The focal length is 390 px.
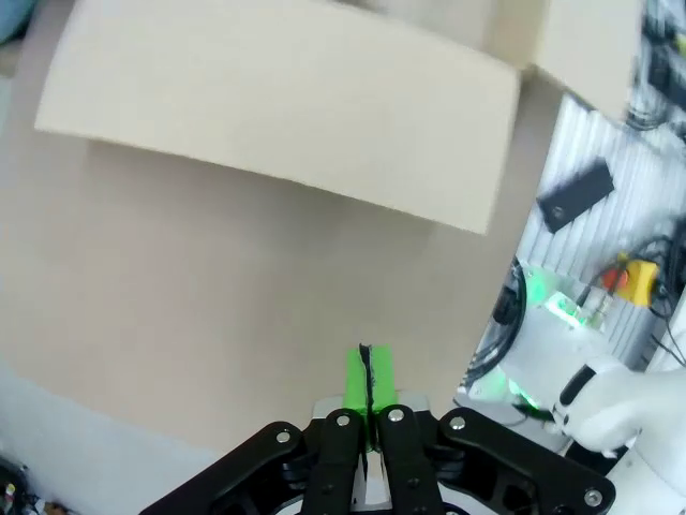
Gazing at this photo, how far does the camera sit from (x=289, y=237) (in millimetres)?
368

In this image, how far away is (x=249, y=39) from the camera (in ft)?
0.721

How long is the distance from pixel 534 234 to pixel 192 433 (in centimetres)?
55.7

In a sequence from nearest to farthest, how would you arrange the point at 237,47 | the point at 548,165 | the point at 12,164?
1. the point at 237,47
2. the point at 12,164
3. the point at 548,165

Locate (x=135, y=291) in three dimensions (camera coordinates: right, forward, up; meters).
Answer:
(-0.217, 0.370, -0.030)

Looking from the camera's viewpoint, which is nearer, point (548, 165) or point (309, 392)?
point (309, 392)

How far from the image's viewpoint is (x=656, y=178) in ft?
1.749

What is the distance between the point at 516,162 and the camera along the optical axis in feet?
1.196

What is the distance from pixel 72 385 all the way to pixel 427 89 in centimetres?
51.2

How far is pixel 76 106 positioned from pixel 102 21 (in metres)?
0.066

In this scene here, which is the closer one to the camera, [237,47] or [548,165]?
[237,47]

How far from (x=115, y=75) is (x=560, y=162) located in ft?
1.902

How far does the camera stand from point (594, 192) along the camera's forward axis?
513mm

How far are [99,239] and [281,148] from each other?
0.827 ft

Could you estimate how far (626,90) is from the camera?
0.261 metres

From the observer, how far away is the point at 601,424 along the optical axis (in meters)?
0.344

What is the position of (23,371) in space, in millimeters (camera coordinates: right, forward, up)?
(-435, 386, -149)

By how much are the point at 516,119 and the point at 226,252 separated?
323mm

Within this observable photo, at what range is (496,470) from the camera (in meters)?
0.083

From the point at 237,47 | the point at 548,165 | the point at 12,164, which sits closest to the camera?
the point at 237,47

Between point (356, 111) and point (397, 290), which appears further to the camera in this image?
point (397, 290)

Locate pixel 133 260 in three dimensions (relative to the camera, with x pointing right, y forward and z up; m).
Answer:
(-0.214, 0.361, 0.003)

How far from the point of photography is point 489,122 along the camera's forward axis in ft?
0.805
